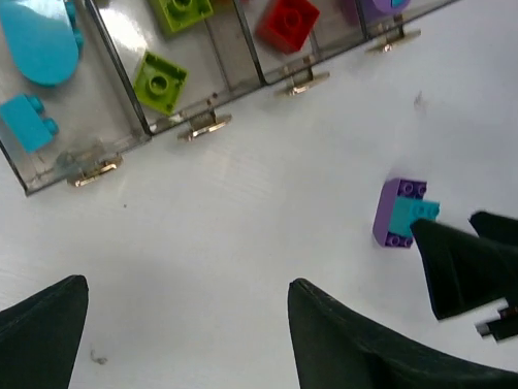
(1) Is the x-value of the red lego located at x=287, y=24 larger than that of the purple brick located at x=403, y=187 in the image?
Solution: no
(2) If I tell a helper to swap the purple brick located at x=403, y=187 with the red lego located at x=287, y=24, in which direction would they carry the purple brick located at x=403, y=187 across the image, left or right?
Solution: left
